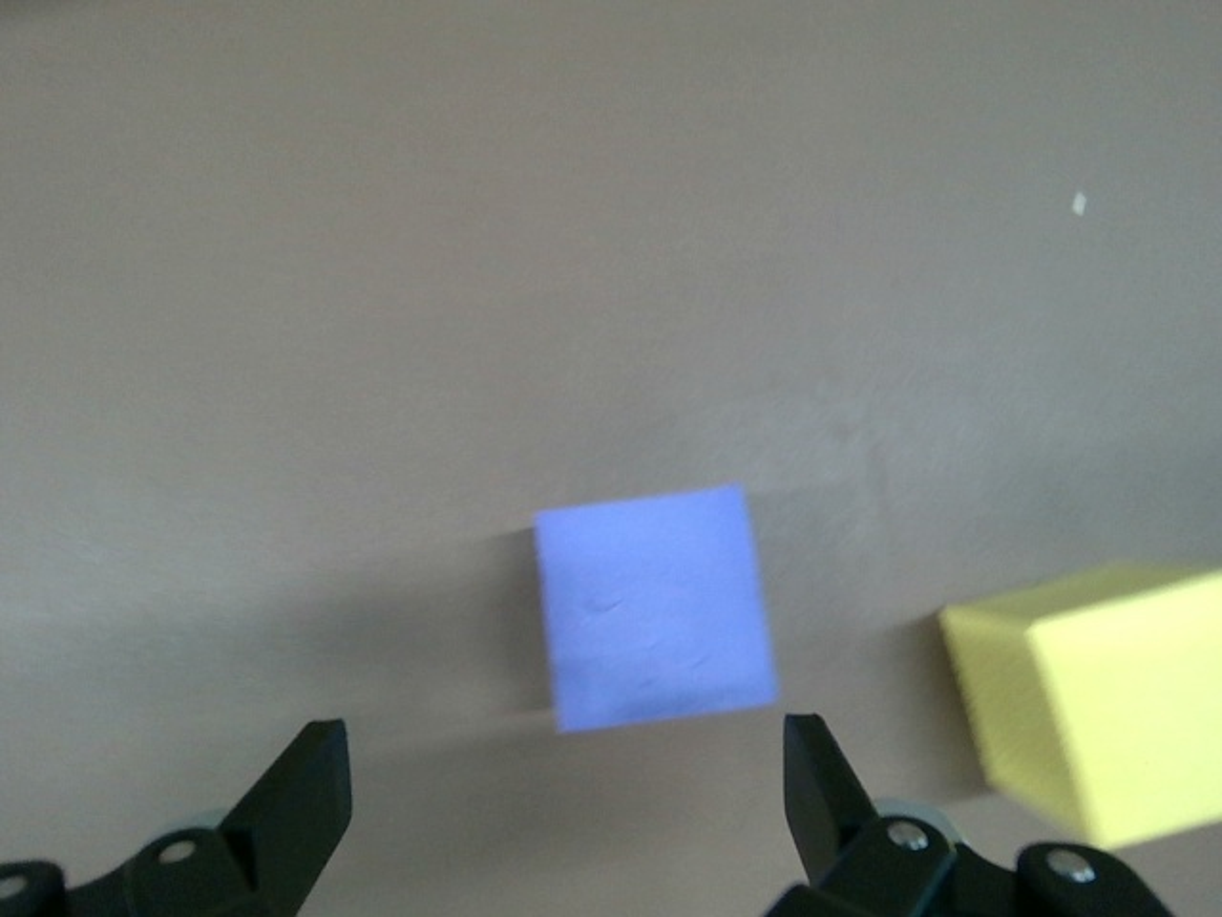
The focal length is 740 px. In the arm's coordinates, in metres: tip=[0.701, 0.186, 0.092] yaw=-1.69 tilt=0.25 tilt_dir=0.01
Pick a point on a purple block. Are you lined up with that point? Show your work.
Purple block: at (652, 581)
Spot straight below the gripper: (578, 702)
Offset right in the image ~ 0.020 m
Offset up in the image ~ 0.032 m
Image right, in the arm's axes = (cos(yaw), sin(yaw)) = (cos(-1.69), sin(-1.69)) = (-0.119, -0.993)
Image up, in the arm's axes = (-sin(yaw), cos(yaw)) = (0.993, -0.119)
Move = offset right * image right + offset up * image up = 0.020 * (-0.119, -0.993) + 0.032 * (0.993, -0.119) = (0.029, -0.024) m
Target = tip + move = (0.701, 0.186) + (0.029, -0.024) = (0.730, 0.162) m
Distance to move = sqrt(0.029**2 + (-0.024)**2) = 0.038 m
Lined up (within 0.02 m)? 0.038 >= 0.02, so no
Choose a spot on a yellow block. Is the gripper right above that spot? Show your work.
Yellow block: at (1089, 673)
Spot straight below the gripper: (578, 702)
Offset right in the image ~ 0.139 m
Offset up in the image ~ 0.005 m
Image right, in the arm's axes = (cos(yaw), sin(yaw)) = (cos(-1.69), sin(-1.69)) = (-0.119, -0.993)
Image up, in the arm's axes = (-sin(yaw), cos(yaw)) = (0.993, -0.119)
Move = offset right * image right + offset up * image up = 0.139 * (-0.119, -0.993) + 0.005 * (0.993, -0.119) = (-0.012, -0.139) m
Target = tip + move = (0.701, 0.186) + (-0.012, -0.139) = (0.689, 0.047) m
Distance to move = sqrt((-0.012)**2 + (-0.139)**2) = 0.140 m
Lined up (within 0.02 m)? 0.140 >= 0.02, so no
